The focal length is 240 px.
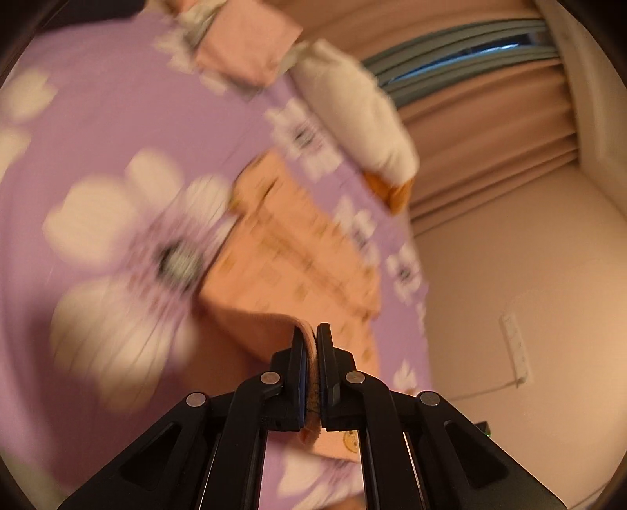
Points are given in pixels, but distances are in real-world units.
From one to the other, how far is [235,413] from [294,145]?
55.9 cm

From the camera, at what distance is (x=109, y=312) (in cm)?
12.7

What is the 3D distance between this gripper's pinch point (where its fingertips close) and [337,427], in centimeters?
6.5

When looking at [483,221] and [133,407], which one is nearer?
[133,407]

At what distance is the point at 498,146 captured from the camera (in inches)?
42.26

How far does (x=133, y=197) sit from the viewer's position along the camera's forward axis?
0.549 ft

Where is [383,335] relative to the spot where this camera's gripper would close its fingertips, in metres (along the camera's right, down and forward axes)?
(0.161, 0.117, 0.394)

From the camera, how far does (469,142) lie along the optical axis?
44.02 inches

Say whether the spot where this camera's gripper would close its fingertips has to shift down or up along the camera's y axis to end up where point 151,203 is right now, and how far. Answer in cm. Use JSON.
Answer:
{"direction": "up", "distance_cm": 9.5}

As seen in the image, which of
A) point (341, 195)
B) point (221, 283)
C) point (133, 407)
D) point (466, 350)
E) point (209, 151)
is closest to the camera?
point (133, 407)

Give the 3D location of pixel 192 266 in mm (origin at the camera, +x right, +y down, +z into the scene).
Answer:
(-110, -1, 204)

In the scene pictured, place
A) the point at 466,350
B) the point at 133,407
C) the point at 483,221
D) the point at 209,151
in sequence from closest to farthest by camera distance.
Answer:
the point at 133,407
the point at 209,151
the point at 466,350
the point at 483,221

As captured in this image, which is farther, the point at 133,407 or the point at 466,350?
the point at 466,350

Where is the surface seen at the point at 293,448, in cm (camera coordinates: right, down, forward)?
(-2.0, 19.0, 20.6)

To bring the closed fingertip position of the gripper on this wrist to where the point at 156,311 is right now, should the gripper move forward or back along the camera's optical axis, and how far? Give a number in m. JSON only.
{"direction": "forward", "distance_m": 0.030}

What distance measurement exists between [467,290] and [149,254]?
1533 mm

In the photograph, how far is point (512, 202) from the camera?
1249 mm

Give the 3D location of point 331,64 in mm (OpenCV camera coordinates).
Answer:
(46, -490, 430)

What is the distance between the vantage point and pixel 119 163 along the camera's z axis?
0.158 m

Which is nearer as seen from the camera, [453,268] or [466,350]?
[466,350]

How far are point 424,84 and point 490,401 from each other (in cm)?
169.1

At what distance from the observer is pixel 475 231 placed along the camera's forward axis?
4.560 ft

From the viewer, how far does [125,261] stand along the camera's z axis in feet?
0.488

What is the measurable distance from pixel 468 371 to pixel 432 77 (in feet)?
5.223

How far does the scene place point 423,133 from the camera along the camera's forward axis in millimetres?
1158

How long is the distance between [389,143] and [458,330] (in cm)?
111.1

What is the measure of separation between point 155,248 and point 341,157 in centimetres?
54.6
